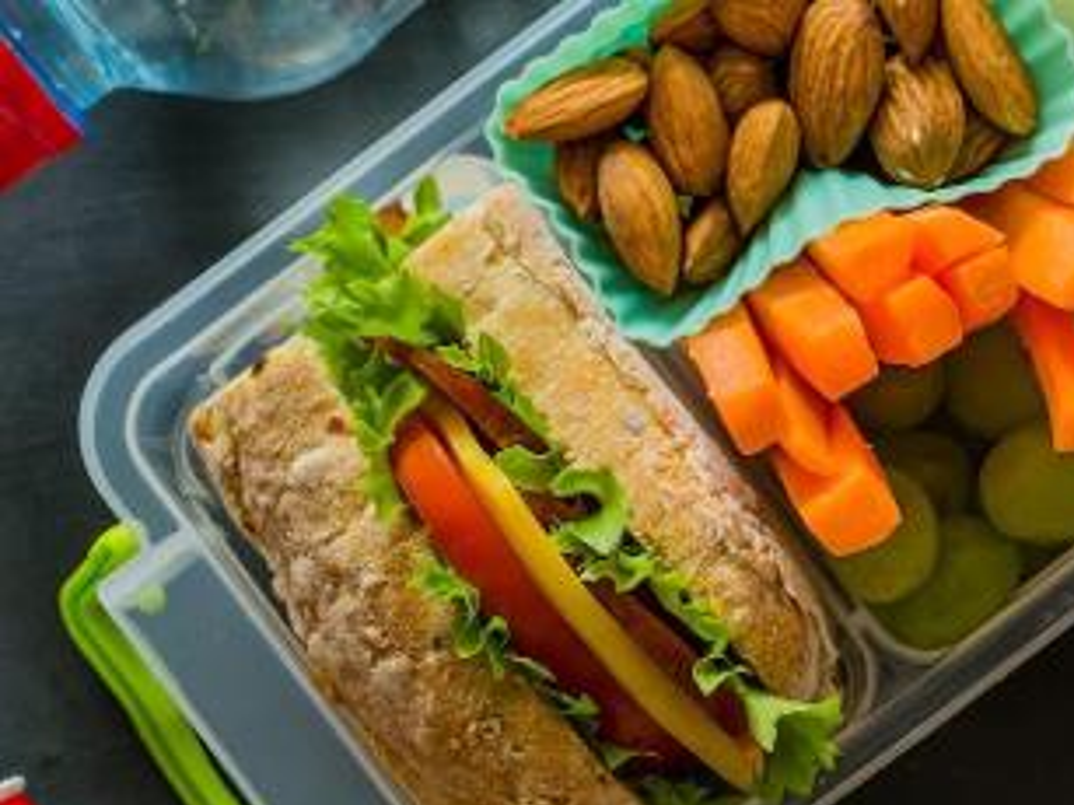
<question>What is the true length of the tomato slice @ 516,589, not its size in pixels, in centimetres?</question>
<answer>~5.4 centimetres</answer>
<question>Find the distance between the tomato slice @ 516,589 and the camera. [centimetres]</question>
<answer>~44.1 centimetres</answer>
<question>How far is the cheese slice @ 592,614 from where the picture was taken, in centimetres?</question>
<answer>~43.7 centimetres</answer>
